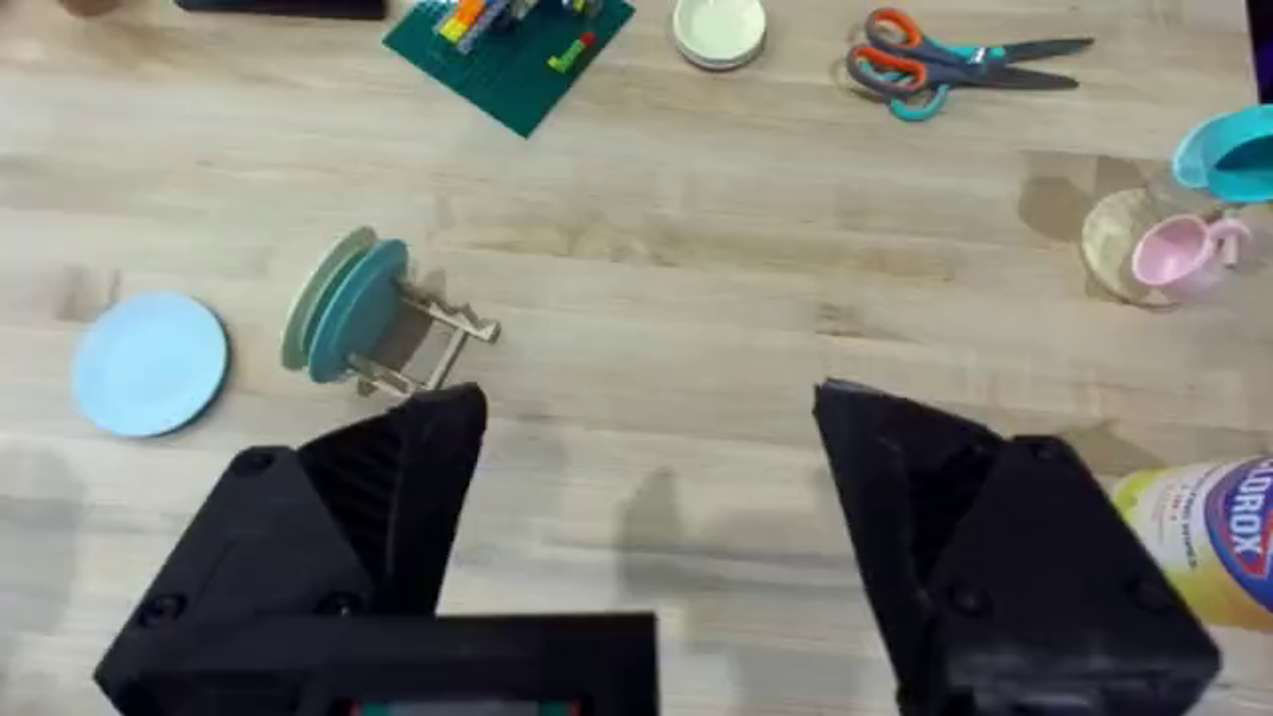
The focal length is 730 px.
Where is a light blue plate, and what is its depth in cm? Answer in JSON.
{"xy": [152, 355], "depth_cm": 56.7}
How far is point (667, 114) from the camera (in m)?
0.629
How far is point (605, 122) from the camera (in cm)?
62.6
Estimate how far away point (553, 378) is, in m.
0.569
